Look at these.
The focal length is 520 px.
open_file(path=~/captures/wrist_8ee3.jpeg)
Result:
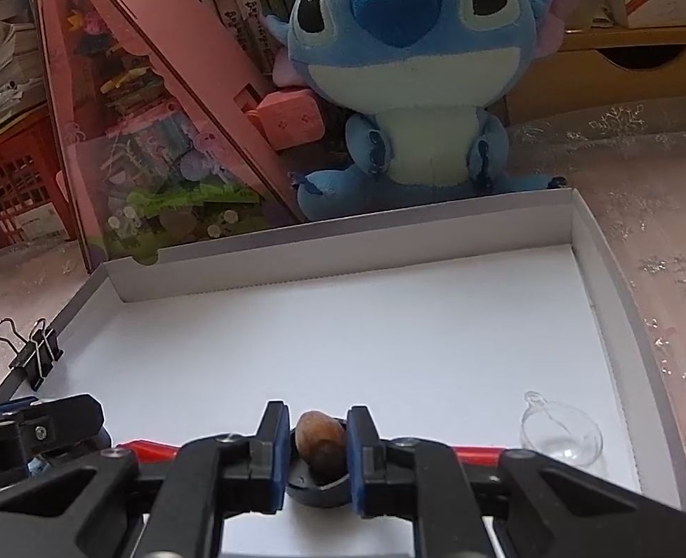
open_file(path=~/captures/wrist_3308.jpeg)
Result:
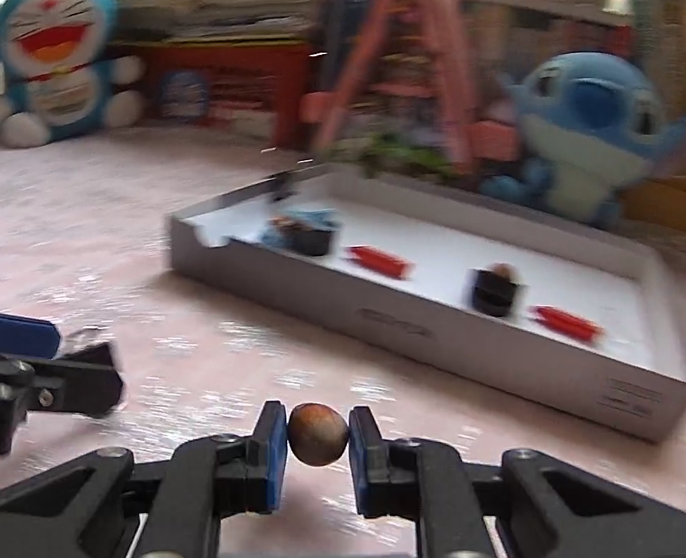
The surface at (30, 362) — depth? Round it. roughly 6 in
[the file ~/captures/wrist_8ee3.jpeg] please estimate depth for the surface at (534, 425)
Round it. roughly 7 in
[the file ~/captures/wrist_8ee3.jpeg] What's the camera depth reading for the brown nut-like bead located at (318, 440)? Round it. roughly 6 in
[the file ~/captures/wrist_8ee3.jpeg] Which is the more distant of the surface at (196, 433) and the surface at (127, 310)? the surface at (127, 310)
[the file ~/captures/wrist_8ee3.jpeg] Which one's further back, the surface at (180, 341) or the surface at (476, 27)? the surface at (180, 341)
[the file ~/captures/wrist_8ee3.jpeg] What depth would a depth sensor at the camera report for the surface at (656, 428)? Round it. roughly 5 in
